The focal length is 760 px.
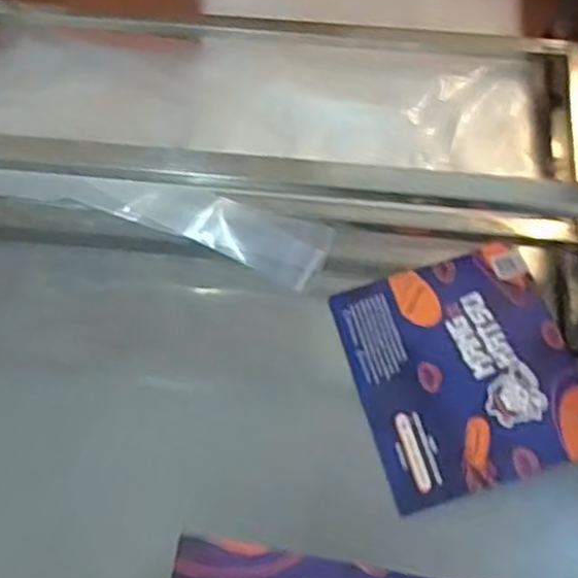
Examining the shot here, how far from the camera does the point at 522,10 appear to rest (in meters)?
0.71

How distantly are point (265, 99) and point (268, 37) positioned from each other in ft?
0.20

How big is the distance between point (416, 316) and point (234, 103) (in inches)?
9.68

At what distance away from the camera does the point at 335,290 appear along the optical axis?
0.62 meters

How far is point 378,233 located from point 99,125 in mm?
274

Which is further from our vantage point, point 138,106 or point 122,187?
point 138,106

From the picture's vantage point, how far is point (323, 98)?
0.66m

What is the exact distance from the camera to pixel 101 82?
700 mm

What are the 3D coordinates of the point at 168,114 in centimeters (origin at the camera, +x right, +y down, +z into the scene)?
(-11.0, -16.0, 68.1)

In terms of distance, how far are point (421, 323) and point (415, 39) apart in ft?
0.88

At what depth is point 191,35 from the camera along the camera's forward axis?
714 mm

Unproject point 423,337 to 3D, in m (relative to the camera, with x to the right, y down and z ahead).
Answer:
(0.106, 0.036, 0.606)

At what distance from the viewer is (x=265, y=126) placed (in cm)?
65.5

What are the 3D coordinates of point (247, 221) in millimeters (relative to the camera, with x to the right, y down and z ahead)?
(-33, -56, 606)

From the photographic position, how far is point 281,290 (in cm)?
62.9

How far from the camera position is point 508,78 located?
67.4cm

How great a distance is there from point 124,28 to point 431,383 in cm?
45.0

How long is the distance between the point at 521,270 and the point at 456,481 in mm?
171

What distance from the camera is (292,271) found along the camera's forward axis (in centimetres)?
62.4
